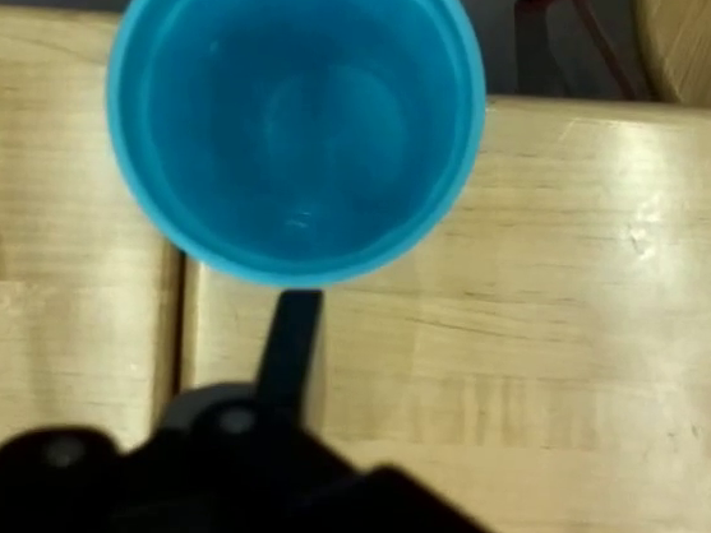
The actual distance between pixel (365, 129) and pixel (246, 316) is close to 8.5 cm.
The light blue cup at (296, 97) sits 30.1 cm from the camera.
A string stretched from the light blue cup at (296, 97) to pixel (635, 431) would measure 17.1 cm.
